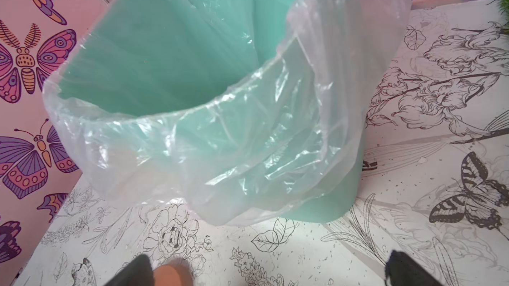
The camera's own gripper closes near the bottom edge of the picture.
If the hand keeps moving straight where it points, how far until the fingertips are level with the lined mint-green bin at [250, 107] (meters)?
0.027 meters.

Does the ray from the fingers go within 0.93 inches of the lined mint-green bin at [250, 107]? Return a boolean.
False

